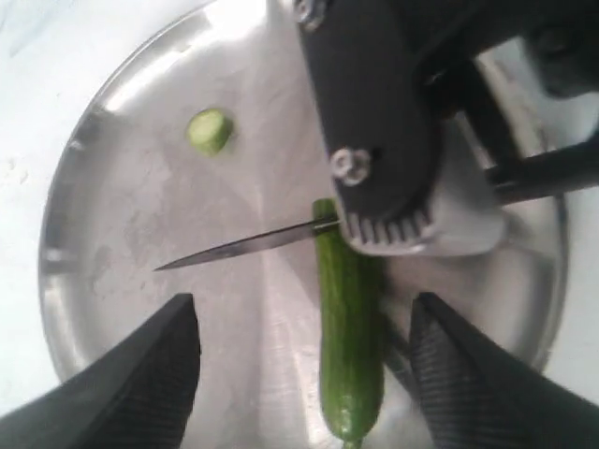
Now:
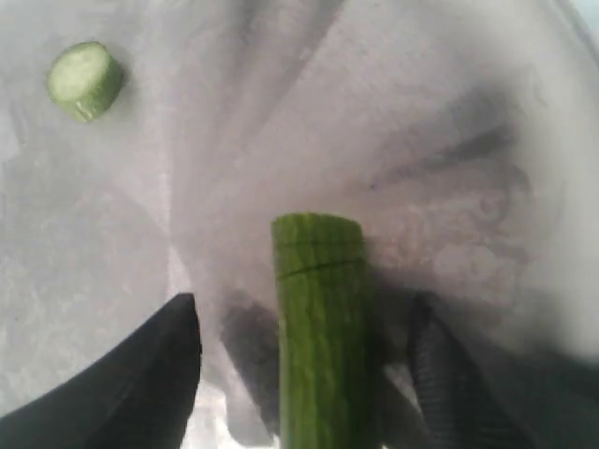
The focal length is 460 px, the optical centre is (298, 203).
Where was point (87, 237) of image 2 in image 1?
[213, 224]
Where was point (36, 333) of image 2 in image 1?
[185, 282]
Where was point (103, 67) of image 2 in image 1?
[220, 124]
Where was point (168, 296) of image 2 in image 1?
[262, 256]
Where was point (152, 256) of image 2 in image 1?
[251, 234]
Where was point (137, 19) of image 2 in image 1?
[238, 92]
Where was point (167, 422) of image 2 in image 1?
on the gripper
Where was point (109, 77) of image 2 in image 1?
[223, 129]
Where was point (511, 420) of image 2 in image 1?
on the gripper
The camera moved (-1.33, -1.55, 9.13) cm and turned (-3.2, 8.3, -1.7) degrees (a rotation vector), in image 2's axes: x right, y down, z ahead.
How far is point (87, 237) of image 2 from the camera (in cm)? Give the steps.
Same point in image 1: (213, 224)
Lens distortion: small
With the camera's turn undone = (213, 224) rotated by (3.2, -8.3, 1.7) degrees = (142, 195)
Shift in x = 142 - 87 = 55 px
Pixels from centre = 142 - 298 = -156 px
Depth = (focal length * move right - pixels from centre * move ahead) / shift = (460 * (-1.33) - (-156) * 9.13) / 55 = (-611.8 - (-1424.28)) / 55 = 812.48 / 55 = 14.8 cm
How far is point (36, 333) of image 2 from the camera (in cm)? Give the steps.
Same point in image 1: (185, 282)
Lens distortion: small
With the camera's turn undone = (185, 282) rotated by (3.2, -8.3, 1.7) degrees = (110, 254)
Shift in y = 254 - 333 = -79 px
Pixels from centre = 254 - 203 = 51 px
Depth = (focal length * move down - pixels from centre * move ahead) / shift = (460 * (-1.55) - 51 * 9.13) / (-79) = (-713 - 465.63) / (-79) = -1178.63 / (-79) = 14.9 cm
